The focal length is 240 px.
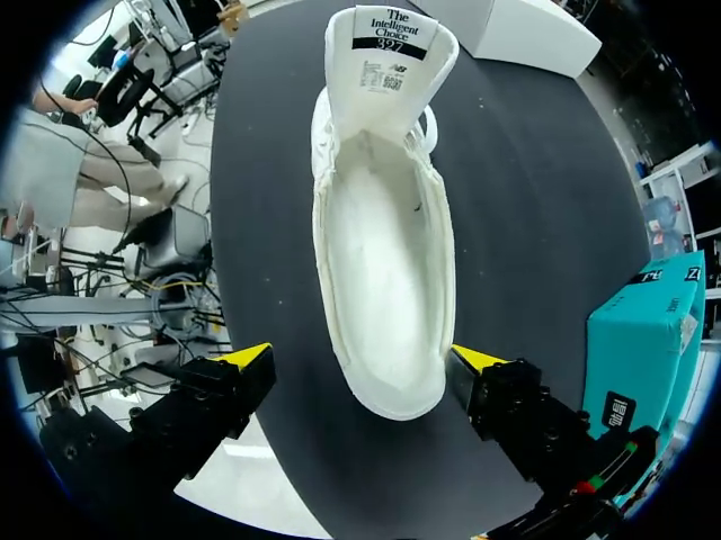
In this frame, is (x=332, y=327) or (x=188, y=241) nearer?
(x=332, y=327)

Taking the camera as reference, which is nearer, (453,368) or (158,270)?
(453,368)

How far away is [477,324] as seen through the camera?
0.203 metres

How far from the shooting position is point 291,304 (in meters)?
0.214

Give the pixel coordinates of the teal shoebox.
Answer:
[642,338]

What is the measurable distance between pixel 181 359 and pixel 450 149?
987 mm

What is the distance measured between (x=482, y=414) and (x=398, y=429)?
17.1 cm

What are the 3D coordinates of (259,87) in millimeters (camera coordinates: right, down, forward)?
(-147, -256, 247)

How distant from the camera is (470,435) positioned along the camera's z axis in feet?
0.628

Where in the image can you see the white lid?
(530, 34)

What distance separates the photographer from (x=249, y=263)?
0.724ft

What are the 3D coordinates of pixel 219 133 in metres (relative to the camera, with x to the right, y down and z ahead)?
(-0.193, -0.179, 0.243)

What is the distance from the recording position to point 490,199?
0.213m

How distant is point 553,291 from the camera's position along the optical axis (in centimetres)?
20.0

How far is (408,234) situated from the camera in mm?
195

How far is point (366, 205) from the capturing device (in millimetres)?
198

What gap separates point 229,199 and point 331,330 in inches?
7.91

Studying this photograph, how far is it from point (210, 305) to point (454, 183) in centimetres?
100.0

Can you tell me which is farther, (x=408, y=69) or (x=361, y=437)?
(x=361, y=437)
